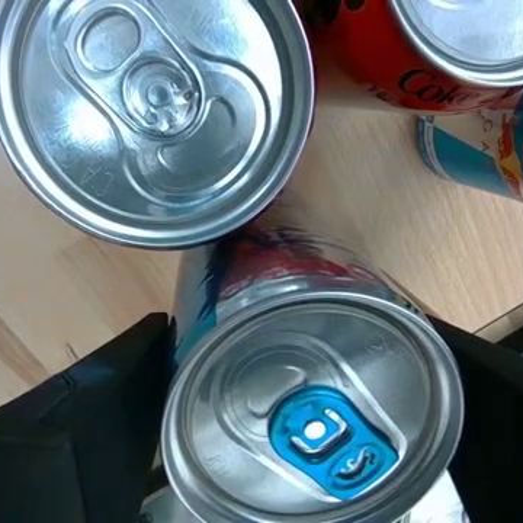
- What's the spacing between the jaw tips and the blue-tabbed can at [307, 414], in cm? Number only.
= 3.2
